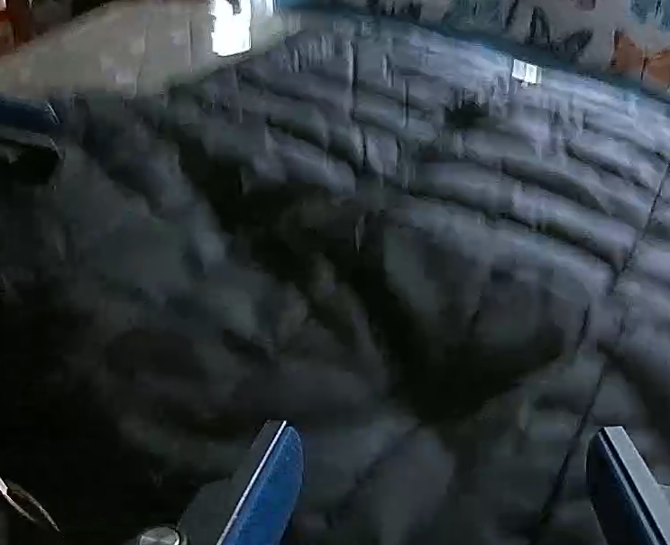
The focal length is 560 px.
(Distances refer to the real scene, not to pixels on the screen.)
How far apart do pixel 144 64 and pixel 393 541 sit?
1.885 ft

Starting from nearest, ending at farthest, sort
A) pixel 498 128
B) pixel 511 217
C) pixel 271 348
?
pixel 271 348 → pixel 511 217 → pixel 498 128

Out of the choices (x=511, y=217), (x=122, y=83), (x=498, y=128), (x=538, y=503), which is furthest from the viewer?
(x=122, y=83)

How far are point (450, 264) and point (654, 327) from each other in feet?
0.323

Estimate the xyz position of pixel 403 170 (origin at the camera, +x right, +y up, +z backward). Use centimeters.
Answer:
(4.1, 6.2, -33.2)

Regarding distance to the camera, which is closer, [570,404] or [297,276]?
[570,404]

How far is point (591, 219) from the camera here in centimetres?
28.4

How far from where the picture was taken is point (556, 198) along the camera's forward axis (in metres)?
0.299

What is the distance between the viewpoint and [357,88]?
40.4 cm

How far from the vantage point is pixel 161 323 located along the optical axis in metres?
0.223

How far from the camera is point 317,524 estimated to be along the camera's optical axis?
0.158 m

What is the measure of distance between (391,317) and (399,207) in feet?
0.277

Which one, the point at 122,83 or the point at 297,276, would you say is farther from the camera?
the point at 122,83

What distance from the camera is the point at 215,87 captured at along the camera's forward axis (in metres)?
0.397

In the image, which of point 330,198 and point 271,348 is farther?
point 330,198

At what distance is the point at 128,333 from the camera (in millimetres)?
218

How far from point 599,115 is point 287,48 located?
27.3 centimetres

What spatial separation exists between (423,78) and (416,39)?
0.351 ft

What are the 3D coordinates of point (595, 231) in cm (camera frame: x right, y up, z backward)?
(14.0, 2.3, -27.5)

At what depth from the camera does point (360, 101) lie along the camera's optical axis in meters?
0.388

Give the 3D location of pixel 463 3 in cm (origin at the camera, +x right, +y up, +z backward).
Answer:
(40.6, 92.9, -170.8)

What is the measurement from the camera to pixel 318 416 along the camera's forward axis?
18.9 centimetres

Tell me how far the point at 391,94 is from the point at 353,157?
95 mm
